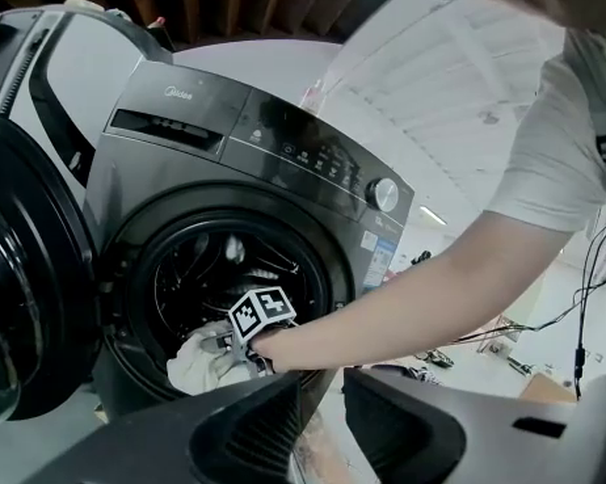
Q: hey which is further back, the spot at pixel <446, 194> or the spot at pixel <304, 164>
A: The spot at pixel <446, 194>
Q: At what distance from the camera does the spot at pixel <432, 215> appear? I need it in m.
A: 4.51 m
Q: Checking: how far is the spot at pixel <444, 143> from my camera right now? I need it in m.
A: 2.32 m
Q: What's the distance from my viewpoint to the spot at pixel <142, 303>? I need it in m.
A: 0.28 m
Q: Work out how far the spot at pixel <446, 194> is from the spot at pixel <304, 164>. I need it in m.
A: 4.54 m
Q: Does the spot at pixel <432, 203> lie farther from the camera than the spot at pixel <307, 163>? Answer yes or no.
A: Yes
